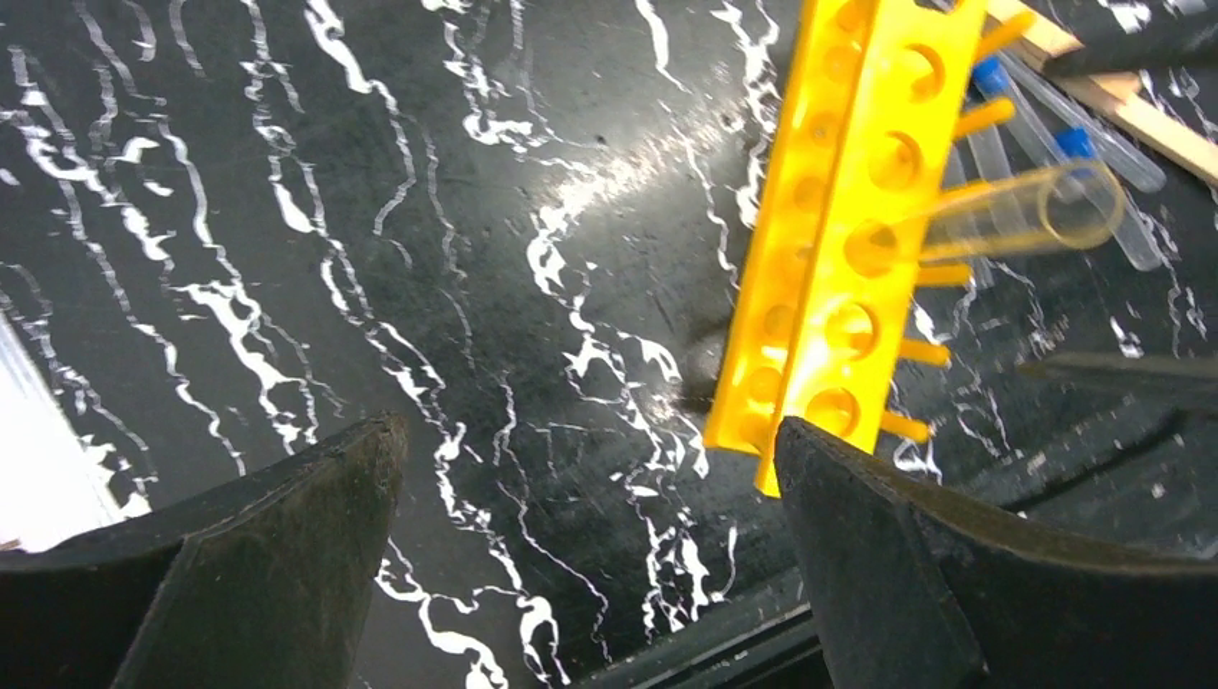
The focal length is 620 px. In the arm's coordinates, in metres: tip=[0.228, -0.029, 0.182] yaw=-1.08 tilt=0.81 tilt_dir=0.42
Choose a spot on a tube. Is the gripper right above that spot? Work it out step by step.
Tube: pixel (1135, 168)
Where the gripper would land: (569, 362)
Offset right in the picture ~ 0.293 m
Offset up in the picture ~ 0.100 m
Picture right, in the arm's axes = (cos(yaw), sin(yaw)) = (cos(-1.08), sin(-1.08)) = (0.471, -0.882)
Picture up, in the arm's axes = (-sin(yaw), cos(yaw)) = (0.882, 0.471)
Move = offset right * picture right + offset up * picture up = 0.293 * (0.471, -0.882) + 0.100 * (0.882, 0.471) = (0.226, -0.211) m
Goal = tip + move = (0.228, -0.029) + (0.226, -0.211) = (0.454, -0.240) m
Length of the move = sqrt(0.226**2 + (-0.211)**2) = 0.309 m
Lined up (within 0.02 m)? 0.309 >= 0.02, so no
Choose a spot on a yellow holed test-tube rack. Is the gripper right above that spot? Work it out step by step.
Yellow holed test-tube rack: pixel (885, 53)
Where the gripper would land: (569, 362)
Offset right in the picture ~ 0.111 m
Offset up in the picture ~ 0.118 m
Picture right, in the arm's axes = (cos(yaw), sin(yaw)) = (cos(-1.08), sin(-1.08)) = (0.471, -0.882)
Picture up, in the arm's axes = (-sin(yaw), cos(yaw)) = (0.882, 0.471)
Move = offset right * picture right + offset up * picture up = 0.111 * (0.471, -0.882) + 0.118 * (0.882, 0.471) = (0.156, -0.042) m
Goal = tip + move = (0.228, -0.029) + (0.156, -0.042) = (0.384, -0.071) m
Length of the move = sqrt(0.156**2 + (-0.042)**2) = 0.162 m
Lined up (within 0.02 m)? 0.162 >= 0.02, so no
